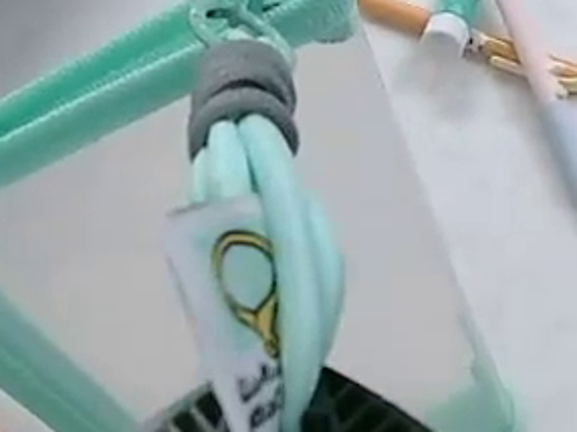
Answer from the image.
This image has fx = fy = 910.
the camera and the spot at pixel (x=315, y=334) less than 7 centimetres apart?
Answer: Nope.
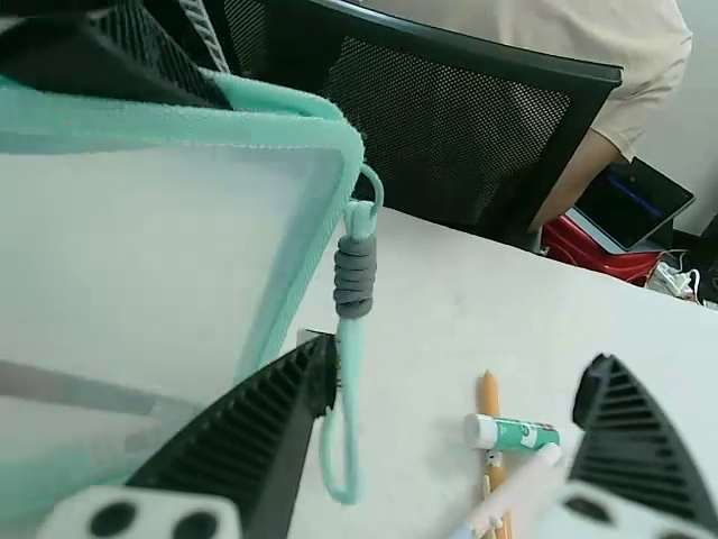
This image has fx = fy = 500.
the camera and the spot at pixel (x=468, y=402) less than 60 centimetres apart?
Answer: Yep.
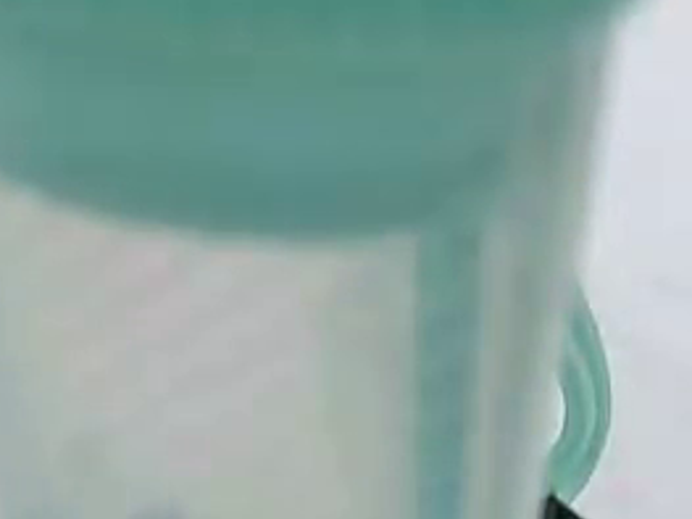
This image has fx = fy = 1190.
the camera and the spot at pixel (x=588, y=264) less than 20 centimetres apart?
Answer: Nope.
